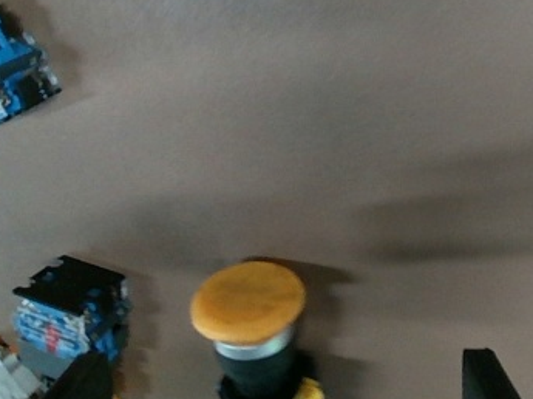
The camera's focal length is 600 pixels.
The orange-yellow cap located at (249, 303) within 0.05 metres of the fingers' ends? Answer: Yes.
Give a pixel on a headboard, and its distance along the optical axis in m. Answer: I don't see a headboard.
